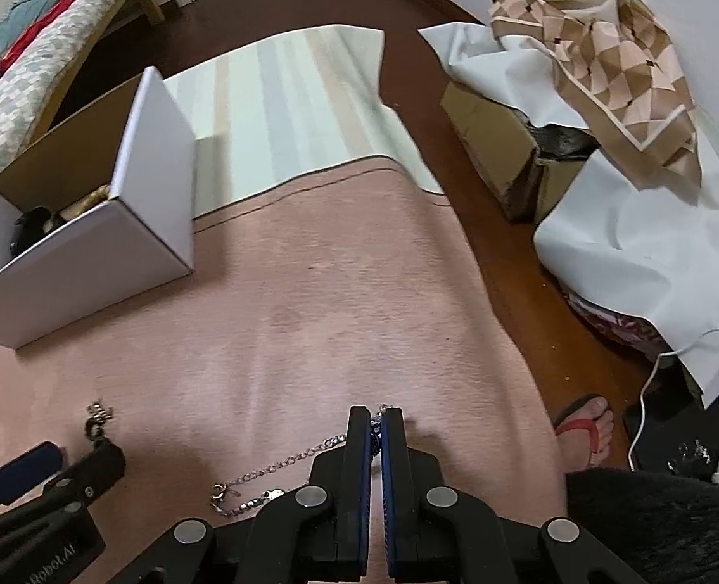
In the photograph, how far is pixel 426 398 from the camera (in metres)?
0.155

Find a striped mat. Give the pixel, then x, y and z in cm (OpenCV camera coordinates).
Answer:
[289, 92], at (-5.2, -14.7, 25.8)

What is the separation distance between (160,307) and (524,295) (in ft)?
1.889

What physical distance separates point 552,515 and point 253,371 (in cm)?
15.1

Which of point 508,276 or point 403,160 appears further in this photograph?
point 508,276

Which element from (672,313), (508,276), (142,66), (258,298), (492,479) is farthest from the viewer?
(142,66)

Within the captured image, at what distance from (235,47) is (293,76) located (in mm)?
1212

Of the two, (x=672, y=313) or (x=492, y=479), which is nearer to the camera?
(x=492, y=479)

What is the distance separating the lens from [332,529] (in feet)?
0.216

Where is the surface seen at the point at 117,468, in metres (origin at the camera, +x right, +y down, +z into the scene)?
(-0.118, 0.082, 0.148)

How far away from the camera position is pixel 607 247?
0.474 metres

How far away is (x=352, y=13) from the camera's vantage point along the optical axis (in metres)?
1.147

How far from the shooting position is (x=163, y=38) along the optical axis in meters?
1.379

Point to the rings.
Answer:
(95, 427)

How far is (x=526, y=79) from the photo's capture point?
548mm

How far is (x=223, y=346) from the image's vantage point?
179mm

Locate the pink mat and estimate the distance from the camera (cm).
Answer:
(315, 282), 18.6 cm

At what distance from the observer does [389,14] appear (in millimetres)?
1113

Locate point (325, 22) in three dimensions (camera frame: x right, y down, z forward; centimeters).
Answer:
(-12.6, -95.3, 113.6)

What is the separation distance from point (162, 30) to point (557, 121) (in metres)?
1.920

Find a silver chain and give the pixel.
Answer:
(291, 460)
